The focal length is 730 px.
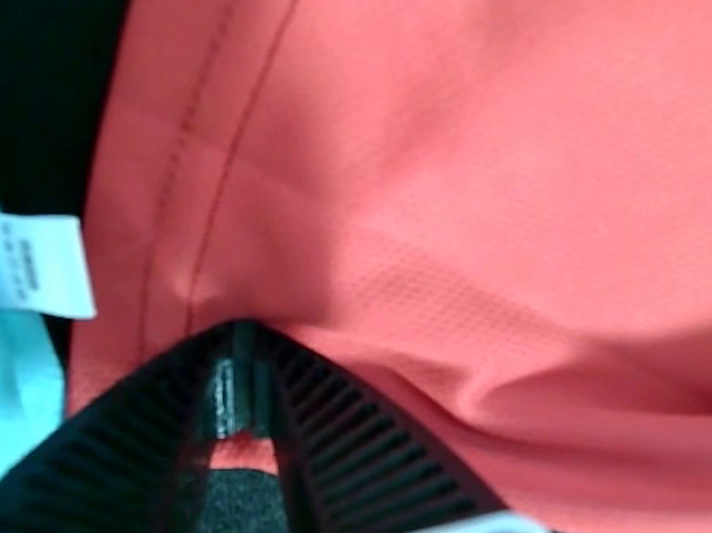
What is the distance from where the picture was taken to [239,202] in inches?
5.21

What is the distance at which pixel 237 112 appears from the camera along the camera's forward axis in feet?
0.407

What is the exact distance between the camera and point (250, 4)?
0.117 metres

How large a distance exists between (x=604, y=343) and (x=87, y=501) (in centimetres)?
10.0

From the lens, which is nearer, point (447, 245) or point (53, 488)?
point (53, 488)

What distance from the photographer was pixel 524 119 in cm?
12.3

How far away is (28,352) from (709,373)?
13.2 cm

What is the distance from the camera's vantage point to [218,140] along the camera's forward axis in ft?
0.415

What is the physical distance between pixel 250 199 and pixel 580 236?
0.060m

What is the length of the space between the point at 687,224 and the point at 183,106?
0.092 m

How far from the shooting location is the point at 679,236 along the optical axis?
135 millimetres

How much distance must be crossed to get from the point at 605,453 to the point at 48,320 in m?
0.111

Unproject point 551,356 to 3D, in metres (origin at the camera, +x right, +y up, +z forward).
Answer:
(0.037, -0.017, 0.145)

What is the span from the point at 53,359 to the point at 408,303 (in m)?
0.068

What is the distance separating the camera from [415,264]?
0.131 meters

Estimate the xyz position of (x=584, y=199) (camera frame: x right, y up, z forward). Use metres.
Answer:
(0.040, 0.012, 0.131)

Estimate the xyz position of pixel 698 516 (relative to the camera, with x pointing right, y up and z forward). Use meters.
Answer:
(0.066, -0.048, 0.148)

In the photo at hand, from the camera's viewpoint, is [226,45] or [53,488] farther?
[226,45]

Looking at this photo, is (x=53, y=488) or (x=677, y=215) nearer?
(x=53, y=488)

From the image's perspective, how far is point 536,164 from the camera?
4.98 inches

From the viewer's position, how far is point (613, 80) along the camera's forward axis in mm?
122
